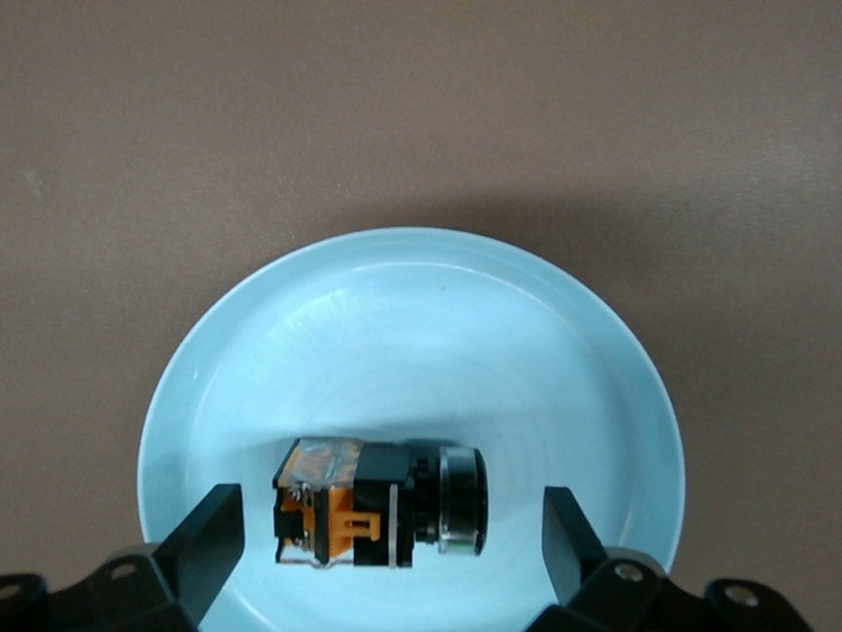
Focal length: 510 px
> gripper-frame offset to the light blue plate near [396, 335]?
Right by 0.1 centimetres, up by 5.6 centimetres, forward by 1.6 centimetres.
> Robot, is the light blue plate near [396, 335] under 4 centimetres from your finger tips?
No.
